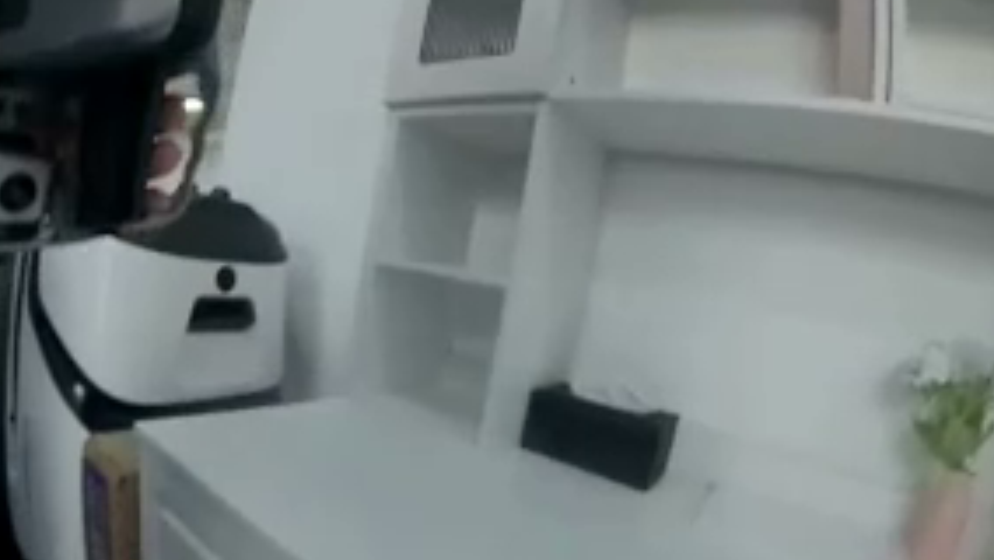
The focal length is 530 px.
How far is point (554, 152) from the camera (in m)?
0.72
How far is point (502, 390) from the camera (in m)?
0.74
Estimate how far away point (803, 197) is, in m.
0.69
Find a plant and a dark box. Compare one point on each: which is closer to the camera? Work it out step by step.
Plant: pixel (946, 407), depth ~ 50.3 cm
Dark box: pixel (603, 435), depth ~ 70.0 cm
Comparison: 50.3 < 70.0
Closer: plant
